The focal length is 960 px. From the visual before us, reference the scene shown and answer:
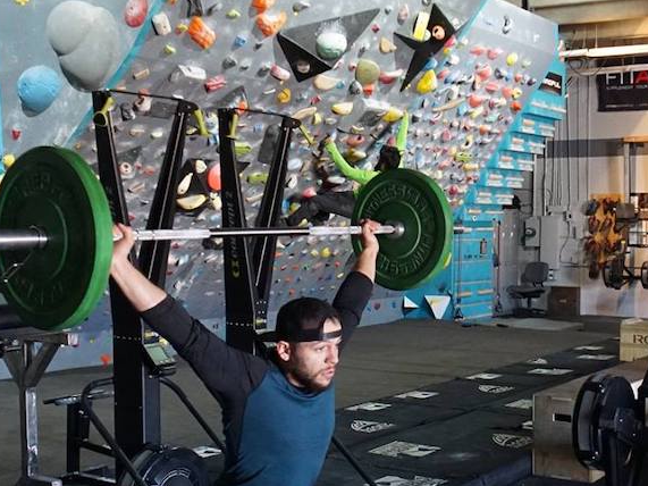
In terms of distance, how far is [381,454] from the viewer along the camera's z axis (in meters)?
4.49

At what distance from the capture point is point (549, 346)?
8.40 m

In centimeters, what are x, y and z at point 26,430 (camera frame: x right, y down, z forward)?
(-87, 57, 310)

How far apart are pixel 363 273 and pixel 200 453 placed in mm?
2169

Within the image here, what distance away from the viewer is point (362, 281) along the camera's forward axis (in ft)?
8.53

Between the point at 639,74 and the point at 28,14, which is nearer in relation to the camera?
the point at 28,14

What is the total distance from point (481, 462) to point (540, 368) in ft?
9.83

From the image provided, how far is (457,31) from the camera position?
652cm

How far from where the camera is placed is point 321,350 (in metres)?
2.06

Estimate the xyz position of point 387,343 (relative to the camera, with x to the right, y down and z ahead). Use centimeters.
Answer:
(60, 90, 861)

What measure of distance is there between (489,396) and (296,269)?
2710 mm

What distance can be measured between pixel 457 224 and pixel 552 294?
252cm

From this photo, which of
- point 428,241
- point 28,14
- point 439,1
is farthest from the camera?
point 439,1

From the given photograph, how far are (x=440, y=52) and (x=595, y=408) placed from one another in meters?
3.98

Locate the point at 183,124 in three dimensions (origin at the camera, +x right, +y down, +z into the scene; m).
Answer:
(-0.42, -0.37, 3.11)

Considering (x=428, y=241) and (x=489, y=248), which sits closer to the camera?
(x=428, y=241)

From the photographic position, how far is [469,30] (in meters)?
6.71

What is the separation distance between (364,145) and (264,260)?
4.08 meters

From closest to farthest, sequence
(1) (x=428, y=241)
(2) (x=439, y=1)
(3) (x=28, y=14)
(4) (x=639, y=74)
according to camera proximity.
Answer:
(1) (x=428, y=241)
(3) (x=28, y=14)
(2) (x=439, y=1)
(4) (x=639, y=74)

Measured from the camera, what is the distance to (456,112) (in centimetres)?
780

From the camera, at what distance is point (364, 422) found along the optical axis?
17.2 ft

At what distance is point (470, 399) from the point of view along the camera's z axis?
5.85 metres
